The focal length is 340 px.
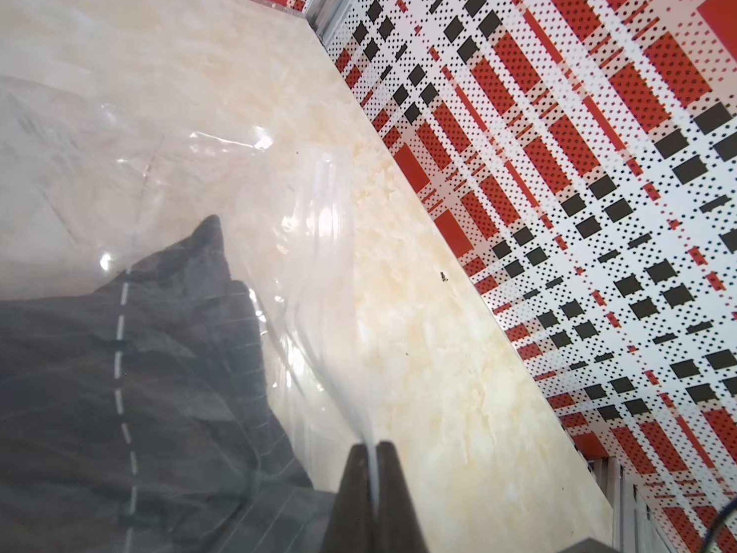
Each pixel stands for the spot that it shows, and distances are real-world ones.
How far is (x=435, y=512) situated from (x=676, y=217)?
14.65 inches

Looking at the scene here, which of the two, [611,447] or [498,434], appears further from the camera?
[611,447]

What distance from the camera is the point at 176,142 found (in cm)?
23.6

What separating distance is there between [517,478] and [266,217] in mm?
314

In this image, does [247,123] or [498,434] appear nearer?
[247,123]

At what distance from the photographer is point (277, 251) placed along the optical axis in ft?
0.83

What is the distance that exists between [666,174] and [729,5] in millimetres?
138

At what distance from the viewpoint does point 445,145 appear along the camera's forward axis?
18.50 inches

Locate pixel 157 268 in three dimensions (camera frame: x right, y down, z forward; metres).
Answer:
(-0.118, -0.004, 0.188)

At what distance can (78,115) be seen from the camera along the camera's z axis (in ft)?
0.66

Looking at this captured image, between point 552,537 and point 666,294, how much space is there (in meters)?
0.28

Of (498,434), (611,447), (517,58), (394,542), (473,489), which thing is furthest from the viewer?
(611,447)

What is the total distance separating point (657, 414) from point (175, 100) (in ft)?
2.00

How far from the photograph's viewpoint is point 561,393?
19.10 inches

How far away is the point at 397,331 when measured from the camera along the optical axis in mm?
299

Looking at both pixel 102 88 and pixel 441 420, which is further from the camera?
pixel 441 420

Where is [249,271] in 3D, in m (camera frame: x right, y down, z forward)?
(-0.081, -0.004, 0.229)

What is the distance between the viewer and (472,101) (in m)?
0.43

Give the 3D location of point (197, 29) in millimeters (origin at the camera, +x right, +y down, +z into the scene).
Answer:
(-156, -210, 301)

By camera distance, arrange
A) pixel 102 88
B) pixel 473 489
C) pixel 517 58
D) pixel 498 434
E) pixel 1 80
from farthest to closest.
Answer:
1. pixel 517 58
2. pixel 498 434
3. pixel 473 489
4. pixel 102 88
5. pixel 1 80

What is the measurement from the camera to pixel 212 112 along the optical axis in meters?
0.27

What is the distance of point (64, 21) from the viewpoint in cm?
22.2

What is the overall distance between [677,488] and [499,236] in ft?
1.23
